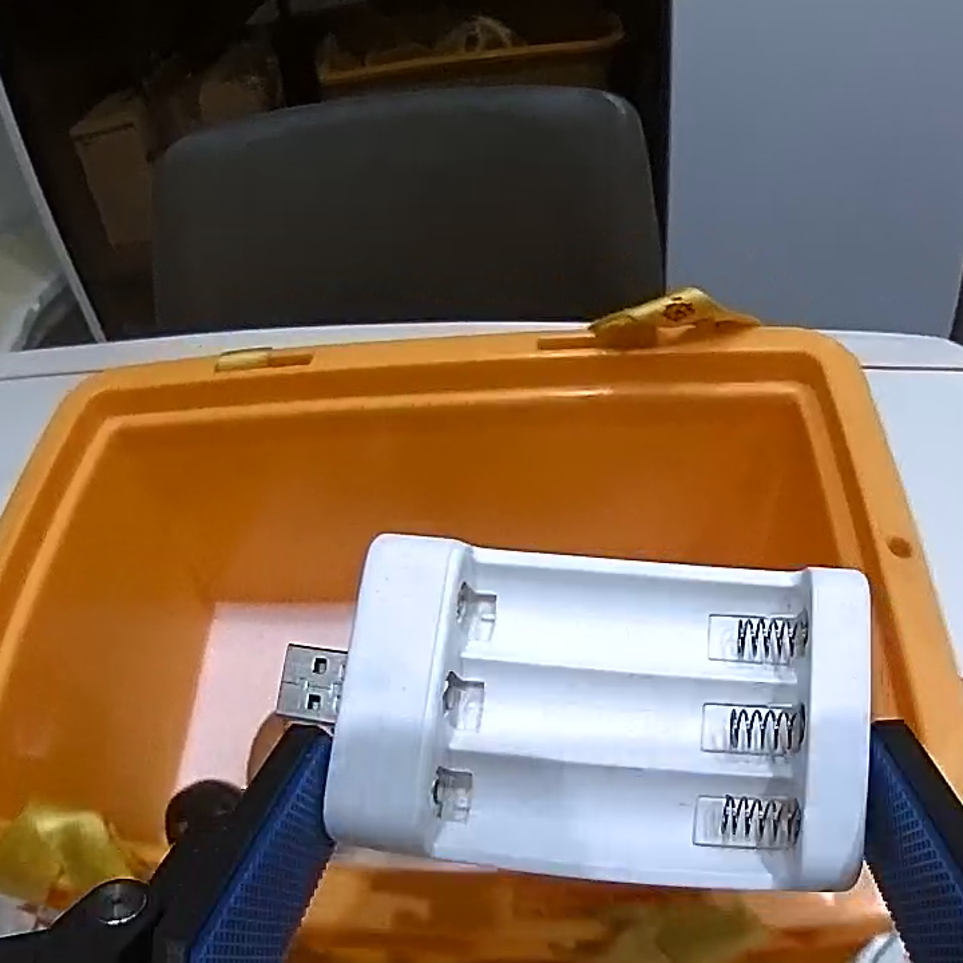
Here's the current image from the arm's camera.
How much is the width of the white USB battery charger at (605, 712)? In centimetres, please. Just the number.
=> 4.7
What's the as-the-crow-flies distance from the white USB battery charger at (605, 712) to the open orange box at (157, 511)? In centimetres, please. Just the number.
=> 27.2
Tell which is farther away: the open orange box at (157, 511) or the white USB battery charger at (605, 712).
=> open orange box
